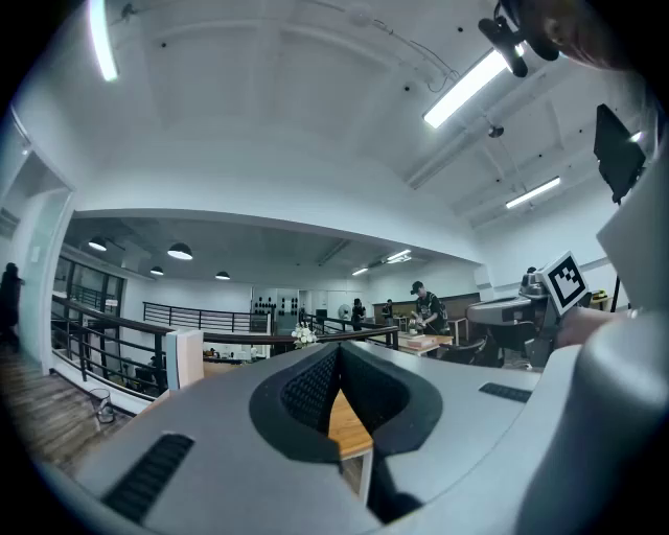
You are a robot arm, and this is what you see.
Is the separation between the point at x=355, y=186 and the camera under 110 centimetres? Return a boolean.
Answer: false
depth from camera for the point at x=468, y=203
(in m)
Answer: I'd estimate 2.889 metres.
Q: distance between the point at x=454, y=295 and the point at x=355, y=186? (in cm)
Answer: Somewhere around 418.1 centimetres.
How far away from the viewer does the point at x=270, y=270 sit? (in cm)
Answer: Close to 568.9 centimetres.
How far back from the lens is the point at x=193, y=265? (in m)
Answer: I'd say 4.518 metres.
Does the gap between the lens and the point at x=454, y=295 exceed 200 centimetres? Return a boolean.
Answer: true
